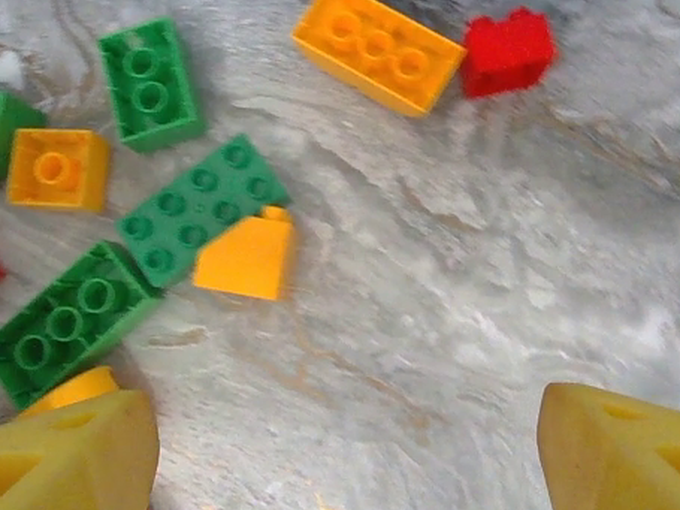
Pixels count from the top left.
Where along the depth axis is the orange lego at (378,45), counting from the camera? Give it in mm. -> I'd estimate 239mm.
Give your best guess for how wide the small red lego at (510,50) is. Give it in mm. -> Maybe 35mm.
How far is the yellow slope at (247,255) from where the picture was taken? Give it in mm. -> I'd estimate 213mm.
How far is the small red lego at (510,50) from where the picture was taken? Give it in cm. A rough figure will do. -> Around 22cm.
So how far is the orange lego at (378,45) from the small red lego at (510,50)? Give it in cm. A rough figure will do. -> My estimate is 5cm.
